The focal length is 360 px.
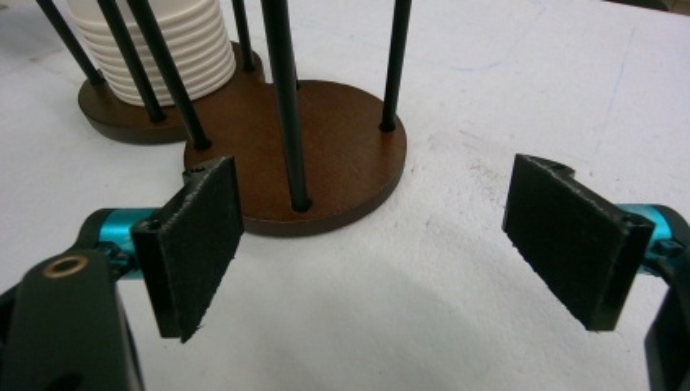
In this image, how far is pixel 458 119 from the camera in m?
0.201

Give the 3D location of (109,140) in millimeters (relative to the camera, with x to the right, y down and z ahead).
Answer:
(-128, -30, 192)

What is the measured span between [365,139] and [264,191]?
5.6cm

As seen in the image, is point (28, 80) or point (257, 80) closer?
point (257, 80)

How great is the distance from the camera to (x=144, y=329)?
0.120 m

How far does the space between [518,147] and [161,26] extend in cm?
19.0

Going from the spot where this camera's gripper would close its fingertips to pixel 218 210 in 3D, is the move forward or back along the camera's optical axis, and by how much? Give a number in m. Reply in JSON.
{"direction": "back", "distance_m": 0.022}

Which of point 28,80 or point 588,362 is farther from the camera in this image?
point 28,80

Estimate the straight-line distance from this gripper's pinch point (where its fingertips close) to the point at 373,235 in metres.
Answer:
0.036

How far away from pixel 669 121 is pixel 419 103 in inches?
5.59

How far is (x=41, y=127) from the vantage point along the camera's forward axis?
0.659 ft

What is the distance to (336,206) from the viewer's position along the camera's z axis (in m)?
0.144

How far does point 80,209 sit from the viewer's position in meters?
0.158

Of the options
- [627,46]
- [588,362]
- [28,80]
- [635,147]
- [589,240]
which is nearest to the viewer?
[589,240]

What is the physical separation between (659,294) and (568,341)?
1.78 inches

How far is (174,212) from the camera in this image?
72mm

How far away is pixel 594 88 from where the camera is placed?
224 millimetres

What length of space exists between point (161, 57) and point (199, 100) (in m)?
0.065

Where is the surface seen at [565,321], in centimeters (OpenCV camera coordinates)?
(7.7, 4.4, 12.2)

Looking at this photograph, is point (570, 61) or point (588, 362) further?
point (570, 61)

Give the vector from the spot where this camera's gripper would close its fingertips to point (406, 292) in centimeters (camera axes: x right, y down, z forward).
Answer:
(1.4, 2.9, 1.6)

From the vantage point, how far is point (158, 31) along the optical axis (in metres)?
0.129

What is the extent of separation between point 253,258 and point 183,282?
6.7 centimetres

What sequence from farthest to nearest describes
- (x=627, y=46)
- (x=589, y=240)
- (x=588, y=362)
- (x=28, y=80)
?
(x=627, y=46) > (x=28, y=80) > (x=588, y=362) > (x=589, y=240)

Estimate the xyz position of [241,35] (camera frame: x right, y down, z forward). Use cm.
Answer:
(-6.0, -9.4, 20.7)

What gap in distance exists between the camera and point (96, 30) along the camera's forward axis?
16.5cm

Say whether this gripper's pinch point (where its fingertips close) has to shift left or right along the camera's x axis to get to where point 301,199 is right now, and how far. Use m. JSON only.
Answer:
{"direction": "left", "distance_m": 0.025}
